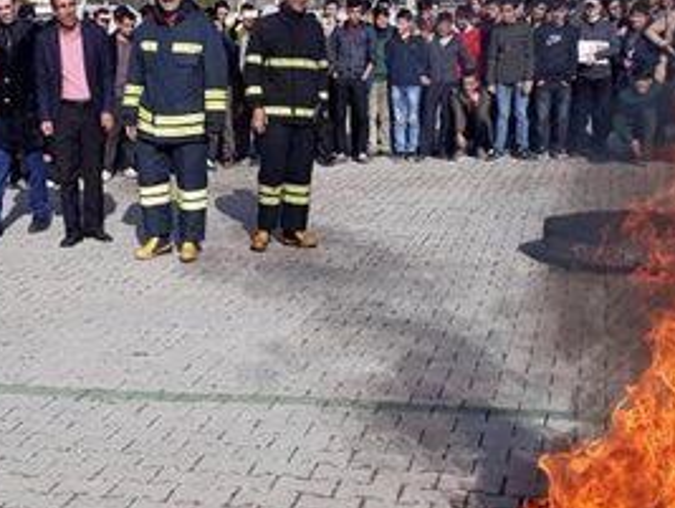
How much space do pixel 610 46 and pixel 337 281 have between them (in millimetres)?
7692

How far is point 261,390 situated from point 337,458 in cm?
108

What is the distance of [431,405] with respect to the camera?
614 centimetres

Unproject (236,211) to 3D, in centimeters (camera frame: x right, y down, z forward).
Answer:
(-101, -43, 1215)

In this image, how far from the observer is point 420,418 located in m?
5.94

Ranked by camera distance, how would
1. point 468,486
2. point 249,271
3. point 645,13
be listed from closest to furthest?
point 468,486 → point 249,271 → point 645,13

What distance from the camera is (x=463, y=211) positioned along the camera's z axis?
474 inches

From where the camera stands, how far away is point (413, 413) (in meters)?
6.02

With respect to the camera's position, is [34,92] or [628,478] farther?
[34,92]

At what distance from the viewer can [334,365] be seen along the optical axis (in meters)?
6.85

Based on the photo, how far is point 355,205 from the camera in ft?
40.7

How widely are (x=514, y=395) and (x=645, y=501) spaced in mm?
2250

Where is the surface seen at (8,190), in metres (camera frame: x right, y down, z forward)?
(-3.82, -0.74, 13.93)

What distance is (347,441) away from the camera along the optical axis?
18.4ft

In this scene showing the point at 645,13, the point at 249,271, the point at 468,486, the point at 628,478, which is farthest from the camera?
the point at 645,13

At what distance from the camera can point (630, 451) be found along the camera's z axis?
14.0 ft

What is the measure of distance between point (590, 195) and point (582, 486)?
888cm

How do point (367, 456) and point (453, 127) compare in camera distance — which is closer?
point (367, 456)

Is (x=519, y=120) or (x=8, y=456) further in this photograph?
(x=519, y=120)

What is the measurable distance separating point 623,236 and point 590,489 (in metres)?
4.95

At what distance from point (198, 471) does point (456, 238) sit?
5.73 meters

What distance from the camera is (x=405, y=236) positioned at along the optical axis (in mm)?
10777

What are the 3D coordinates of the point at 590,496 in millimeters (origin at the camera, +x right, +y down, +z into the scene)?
(829, 804, 4125)
